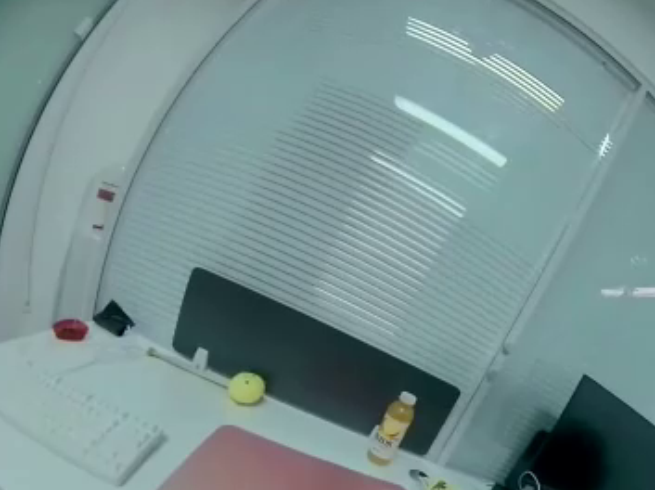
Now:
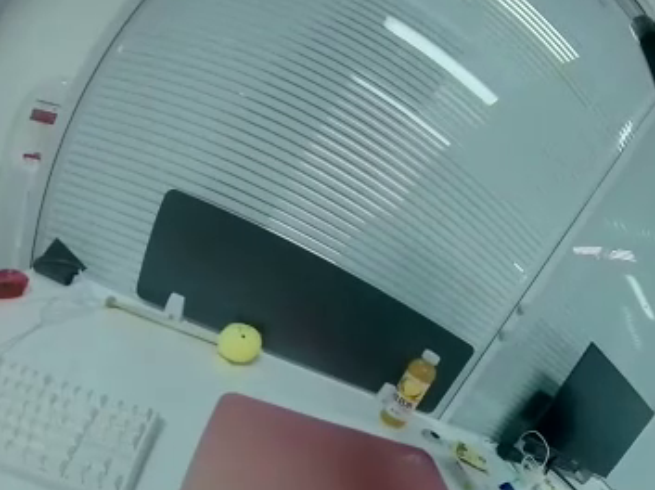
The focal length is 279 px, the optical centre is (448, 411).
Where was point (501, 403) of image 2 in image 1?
[501, 445]
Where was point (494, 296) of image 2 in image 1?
[479, 338]
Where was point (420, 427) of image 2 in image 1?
[408, 467]
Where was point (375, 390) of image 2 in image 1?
[367, 432]
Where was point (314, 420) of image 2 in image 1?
[296, 452]
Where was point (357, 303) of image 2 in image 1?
[344, 353]
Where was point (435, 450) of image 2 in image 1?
[415, 487]
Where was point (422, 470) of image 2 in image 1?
out of view
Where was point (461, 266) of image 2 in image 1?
[439, 314]
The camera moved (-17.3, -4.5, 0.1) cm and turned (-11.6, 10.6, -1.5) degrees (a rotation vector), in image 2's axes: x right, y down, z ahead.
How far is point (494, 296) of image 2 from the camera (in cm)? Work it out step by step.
Match in image 1: (479, 338)
Lens distortion: too large to triangulate
Depth by eye ≈ 71.6 cm
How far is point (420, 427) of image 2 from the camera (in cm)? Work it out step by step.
Match in image 1: (408, 467)
Lens distortion: small
Without the rotation = (408, 467) rotated by (11.6, -10.6, 1.5) degrees = (354, 409)
Disparity in x = 354 − 420 = -66 px
Pixels from centre = 354 − 448 = -94 px
Depth = (focal length × move right − pixels from centre × move ahead) ÷ disparity = (279 × (-17.3) − (-94) × 0.1) ÷ (-66) = (-4826.7 − (-9.4)) ÷ (-66) = -4817.3 ÷ (-66) = 73.0 cm
